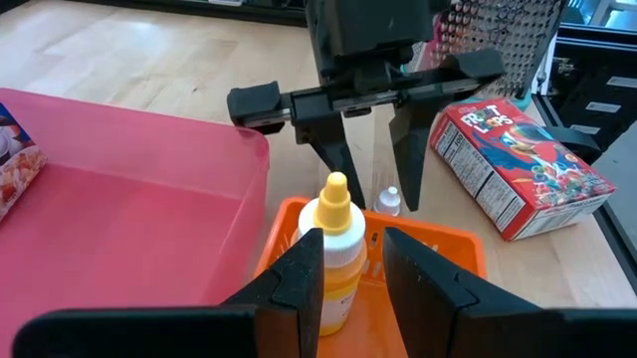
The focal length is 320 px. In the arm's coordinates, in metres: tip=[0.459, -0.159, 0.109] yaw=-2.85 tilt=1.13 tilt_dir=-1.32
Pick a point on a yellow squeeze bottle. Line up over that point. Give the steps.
Yellow squeeze bottle: pixel (337, 250)
Going straight down, the gripper lands at: (343, 266)
Offset right in the picture ≈ -0.003 m
Offset up in the picture ≈ 0.003 m
Picture right, in the arm's axes = (cos(yaw), sin(yaw)) = (cos(-2.85), sin(-2.85)) = (-0.958, -0.287)
Picture up, in the arm's axes = (-sin(yaw), cos(yaw)) = (0.287, -0.958)
Move = offset right × picture right + offset up × picture up = -0.003 × (-0.958, -0.287) + 0.003 × (0.287, -0.958) = (0.004, -0.002) m
Goal = tip + move = (0.459, -0.159) + (0.004, -0.002) = (0.463, -0.161) m
Distance to move = √(0.004² + (-0.002)²) = 0.004 m
Lined up to begin with (within 0.02 m)? 0.004 < 0.02, so yes
